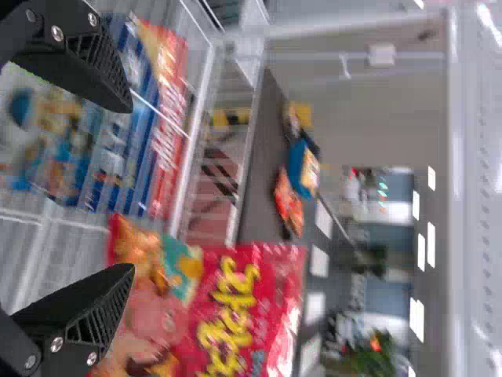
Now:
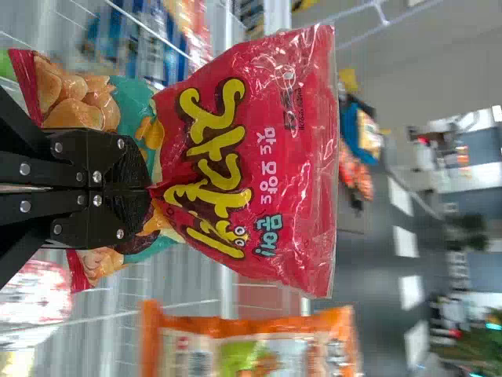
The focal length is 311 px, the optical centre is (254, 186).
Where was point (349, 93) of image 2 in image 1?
[302, 128]
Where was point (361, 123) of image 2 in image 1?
[306, 161]
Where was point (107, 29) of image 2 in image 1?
hidden
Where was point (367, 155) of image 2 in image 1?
[305, 192]
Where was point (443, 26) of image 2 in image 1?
[393, 93]
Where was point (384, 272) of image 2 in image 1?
hidden
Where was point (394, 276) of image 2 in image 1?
[303, 291]
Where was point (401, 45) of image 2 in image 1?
[356, 99]
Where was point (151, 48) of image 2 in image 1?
hidden
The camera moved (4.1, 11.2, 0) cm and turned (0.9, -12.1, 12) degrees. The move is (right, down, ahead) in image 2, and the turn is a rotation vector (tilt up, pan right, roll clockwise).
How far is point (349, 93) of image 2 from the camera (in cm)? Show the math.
Same point in image 1: (302, 128)
Lens distortion: small
Without the rotation = (302, 128) rotated by (-0.9, 12.1, -12) degrees = (358, 114)
Shift in y = 114 - 93 = 21 px
Pixels from centre = 114 - 186 = -72 px
Depth = (focal length × move down - pixels from centre × move ahead) / shift = (311 × 11.2 - (-72) × 0) / 21 = (3483.2 - 0) / 21 = 3483.2 / 21 = 165.9 cm
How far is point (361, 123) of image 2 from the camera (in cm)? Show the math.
Same point in image 1: (306, 161)
Lens distortion: small
Without the rotation = (306, 161) rotated by (-0.9, 12.1, -12) degrees = (370, 147)
Shift in y = 147 - 123 = 24 px
Pixels from centre = 147 - 186 = -39 px
Depth = (focal length × move down - pixels from centre × move ahead) / shift = (311 × 11.2 - (-39) × 0) / 24 = (3483.2 - 0) / 24 = 3483.2 / 24 = 145.1 cm
